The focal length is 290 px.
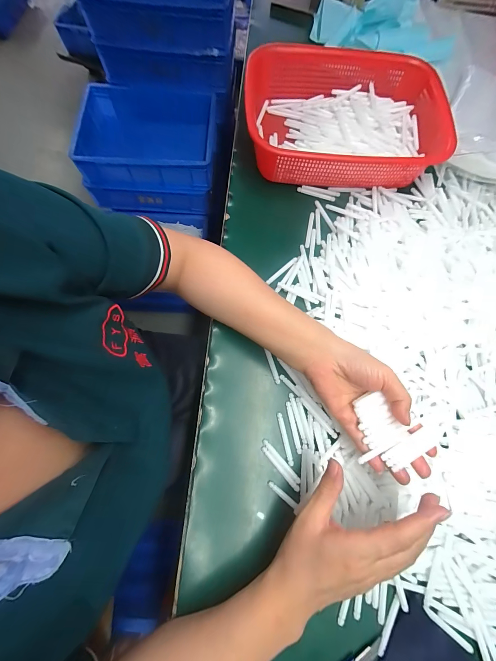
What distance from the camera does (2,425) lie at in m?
0.17

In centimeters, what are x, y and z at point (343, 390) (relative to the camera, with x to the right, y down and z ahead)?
(9.6, 6.1, 29.6)

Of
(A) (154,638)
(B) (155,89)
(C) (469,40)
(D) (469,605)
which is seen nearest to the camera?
(A) (154,638)

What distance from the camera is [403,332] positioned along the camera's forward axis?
366mm

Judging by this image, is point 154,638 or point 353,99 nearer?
point 154,638

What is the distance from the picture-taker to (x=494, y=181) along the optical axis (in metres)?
0.45

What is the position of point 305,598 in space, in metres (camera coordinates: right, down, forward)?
(0.046, 0.217, 0.238)

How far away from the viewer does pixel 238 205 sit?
1.401 ft

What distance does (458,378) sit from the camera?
35.9 cm

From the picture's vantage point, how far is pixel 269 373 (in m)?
0.36

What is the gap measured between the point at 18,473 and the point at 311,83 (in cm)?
59.8

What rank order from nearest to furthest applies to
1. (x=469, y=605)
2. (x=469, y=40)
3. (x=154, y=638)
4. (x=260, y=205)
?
(x=154, y=638) < (x=469, y=605) < (x=260, y=205) < (x=469, y=40)

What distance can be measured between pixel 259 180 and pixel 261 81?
6.10 inches

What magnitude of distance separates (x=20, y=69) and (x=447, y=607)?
2326 millimetres

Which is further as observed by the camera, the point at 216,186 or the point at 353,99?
the point at 216,186

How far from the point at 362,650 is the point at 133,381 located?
0.33 m

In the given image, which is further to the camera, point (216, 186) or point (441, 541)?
point (216, 186)

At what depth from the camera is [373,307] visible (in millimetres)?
376

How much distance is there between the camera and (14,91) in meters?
1.48

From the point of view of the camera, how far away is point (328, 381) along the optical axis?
290mm

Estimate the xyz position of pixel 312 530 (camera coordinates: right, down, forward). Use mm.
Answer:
(55, 170, 250)

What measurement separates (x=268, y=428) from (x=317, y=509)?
0.333ft

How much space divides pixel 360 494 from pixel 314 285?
9.82 inches
